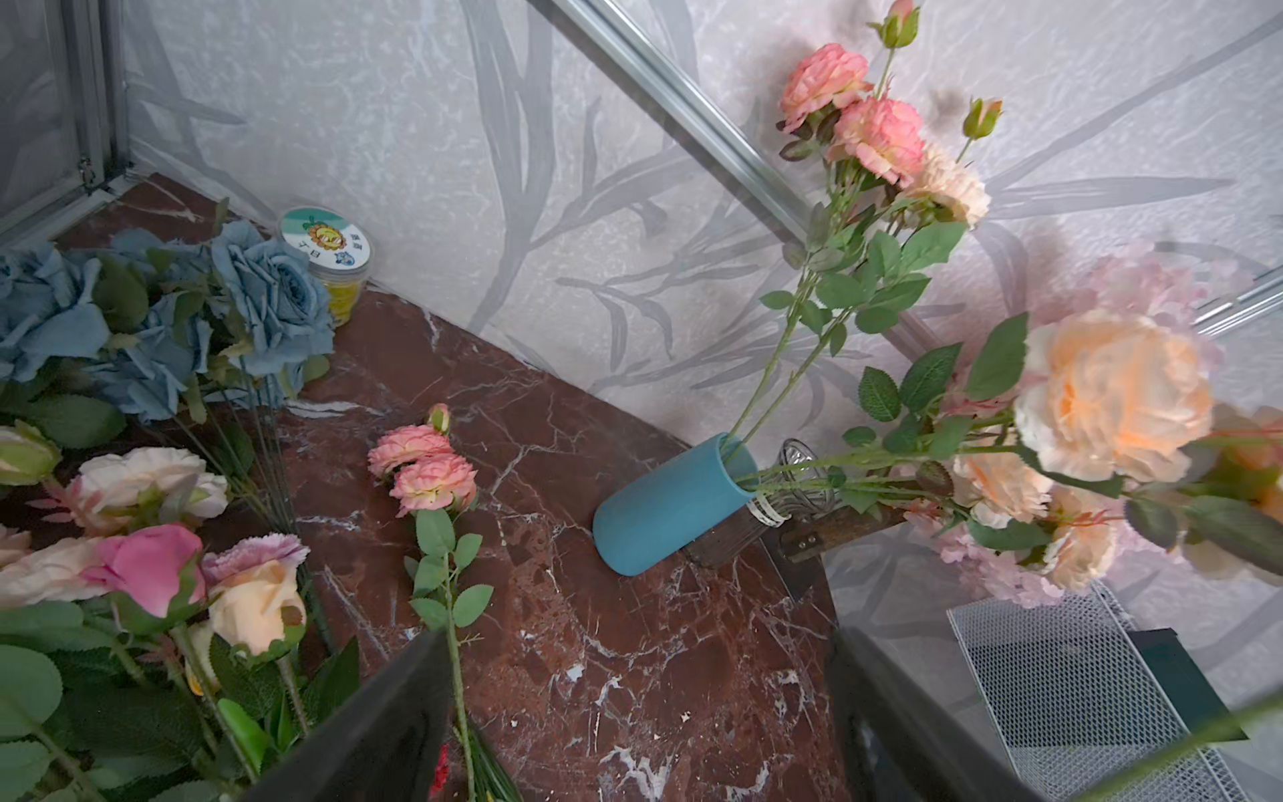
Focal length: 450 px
(1) If the image were rotated 180 degrees, which side would the smaller pink spray seen at (882, 134) be on, right or left?
(A) right
(B) left
Solution: B
(2) Seen from the camera, does reaching the blue vase seen at (671, 504) from its right put the hand between the smaller pink spray seen at (882, 134) and the blue vase seen at (671, 504)?
(A) yes
(B) no
Solution: A
(3) Suppose a pointer is wrongly resting on the jar seen at (327, 251) instead of the blue vase seen at (671, 504). To fix it, should it slide left or right in the picture?
(A) right
(B) left
Solution: A
